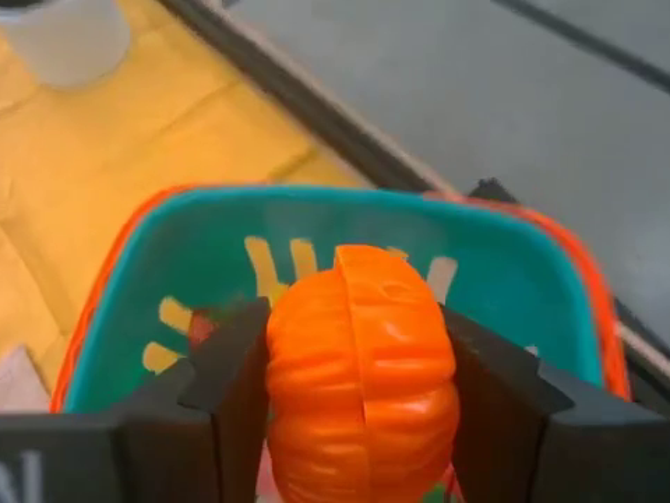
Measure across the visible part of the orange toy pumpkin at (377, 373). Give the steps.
Real size ≈ 3.3 cm
Opposite edges: (267, 373), (452, 373)
Size in the image = 452 - 267 = 185 px
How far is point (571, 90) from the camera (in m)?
1.364
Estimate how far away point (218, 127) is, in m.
0.365
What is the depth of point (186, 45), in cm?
41.0
